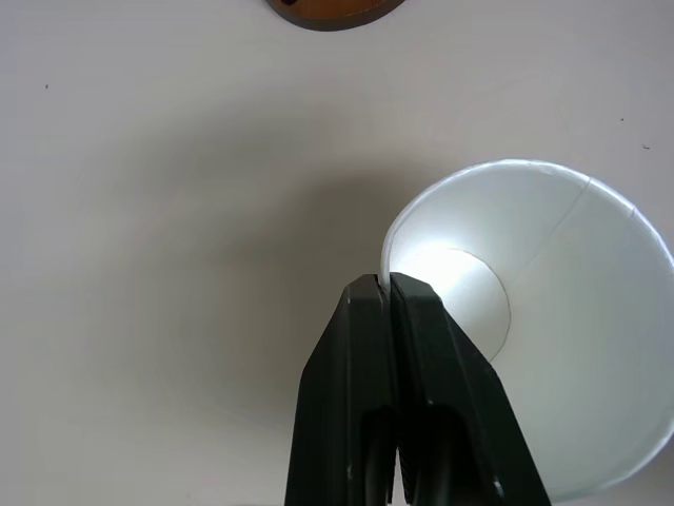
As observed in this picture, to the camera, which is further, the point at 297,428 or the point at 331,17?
the point at 331,17

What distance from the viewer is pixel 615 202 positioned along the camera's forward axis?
88 mm

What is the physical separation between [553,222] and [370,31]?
0.509ft

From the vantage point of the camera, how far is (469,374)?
6.3cm

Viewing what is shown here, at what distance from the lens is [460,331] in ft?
0.232

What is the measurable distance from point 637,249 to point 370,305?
6.2 cm

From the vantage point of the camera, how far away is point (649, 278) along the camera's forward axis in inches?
3.47

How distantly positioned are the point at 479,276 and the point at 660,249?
6.6 cm

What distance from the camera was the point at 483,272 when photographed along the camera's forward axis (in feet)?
0.487

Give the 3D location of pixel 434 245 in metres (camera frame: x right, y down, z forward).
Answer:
(0.034, -0.003, 0.144)

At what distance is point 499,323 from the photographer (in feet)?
0.487

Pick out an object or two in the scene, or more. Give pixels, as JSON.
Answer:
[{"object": "cup", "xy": [548, 317]}]

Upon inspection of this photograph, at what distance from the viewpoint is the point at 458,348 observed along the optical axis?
2.63 inches

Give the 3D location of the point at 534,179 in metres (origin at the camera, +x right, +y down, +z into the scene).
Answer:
(0.045, -0.017, 0.094)

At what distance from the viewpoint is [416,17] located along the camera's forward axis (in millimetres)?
210
